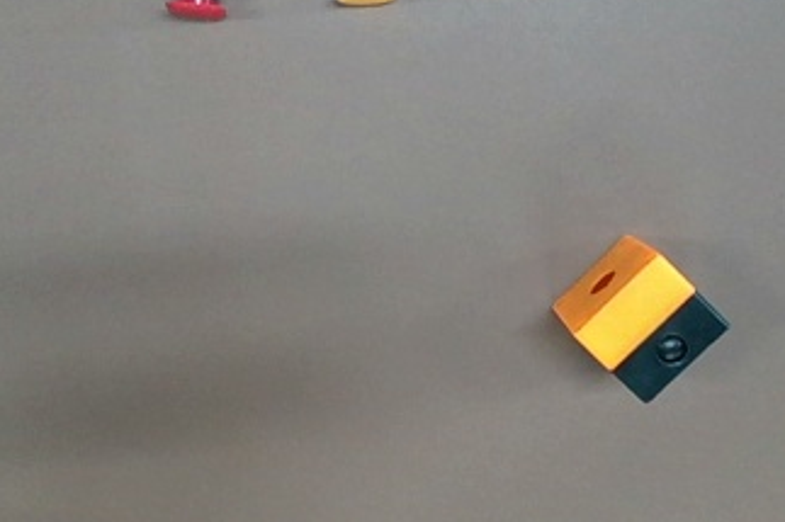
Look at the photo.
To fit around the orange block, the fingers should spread 2.8 inches.
